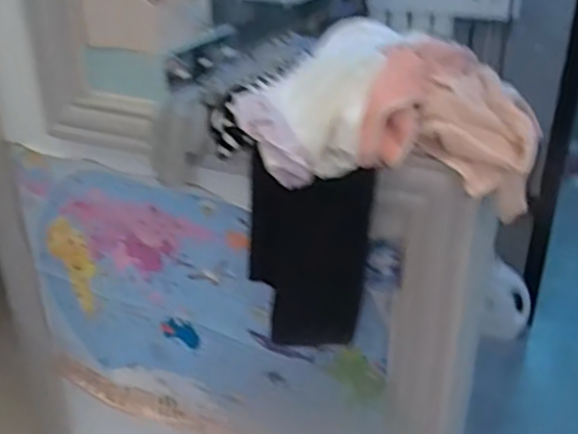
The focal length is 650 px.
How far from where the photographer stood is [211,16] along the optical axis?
3.786ft

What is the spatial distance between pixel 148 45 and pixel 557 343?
1.956 meters

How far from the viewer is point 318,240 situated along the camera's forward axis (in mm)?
1007

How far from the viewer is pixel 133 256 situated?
1246 mm

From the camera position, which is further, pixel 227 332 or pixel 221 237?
pixel 227 332

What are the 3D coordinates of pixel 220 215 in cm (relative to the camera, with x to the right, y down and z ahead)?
(-11.7, -0.3, 110.7)

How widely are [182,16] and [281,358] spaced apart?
0.648 metres

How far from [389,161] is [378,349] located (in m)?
0.368

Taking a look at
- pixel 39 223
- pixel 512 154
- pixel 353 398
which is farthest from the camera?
pixel 39 223

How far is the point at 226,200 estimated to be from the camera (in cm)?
105.9

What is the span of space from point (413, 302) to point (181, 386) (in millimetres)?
621

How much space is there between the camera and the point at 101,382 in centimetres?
147.5

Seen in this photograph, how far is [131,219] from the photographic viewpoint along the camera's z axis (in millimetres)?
1182

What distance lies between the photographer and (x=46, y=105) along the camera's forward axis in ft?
3.778

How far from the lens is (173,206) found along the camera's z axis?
3.690 feet

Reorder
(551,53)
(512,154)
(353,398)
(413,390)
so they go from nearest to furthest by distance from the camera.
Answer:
(512,154), (413,390), (353,398), (551,53)

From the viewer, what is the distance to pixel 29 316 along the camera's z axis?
1.516 m

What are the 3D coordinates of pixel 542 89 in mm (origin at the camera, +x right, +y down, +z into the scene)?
(782, -392, 1978)

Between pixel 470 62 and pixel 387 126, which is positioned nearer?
pixel 387 126

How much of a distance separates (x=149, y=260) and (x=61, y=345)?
392 mm

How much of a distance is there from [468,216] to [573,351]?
172.4cm

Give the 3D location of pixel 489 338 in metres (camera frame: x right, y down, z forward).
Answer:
(0.706, 0.427, 2.273)

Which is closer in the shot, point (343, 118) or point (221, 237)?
point (343, 118)
